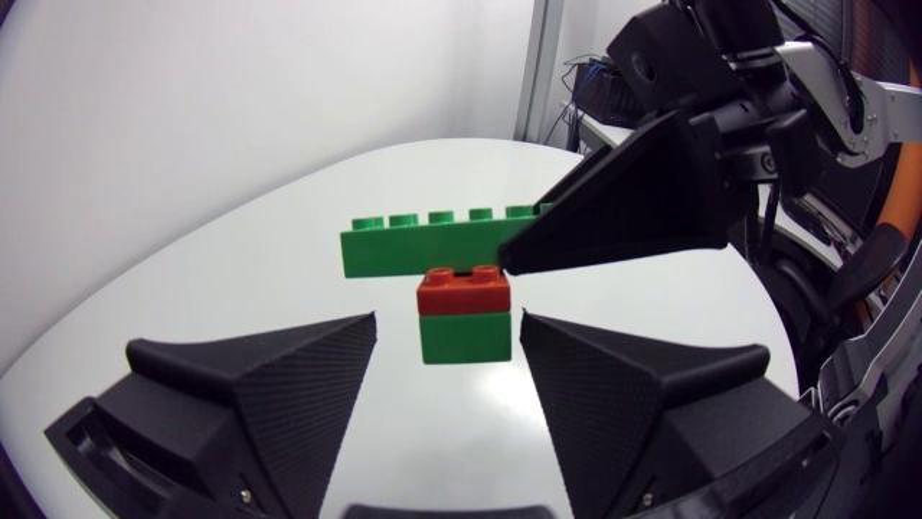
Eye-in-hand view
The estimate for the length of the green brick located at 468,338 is three centimetres.
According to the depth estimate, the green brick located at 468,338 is eleven centimetres from the camera.
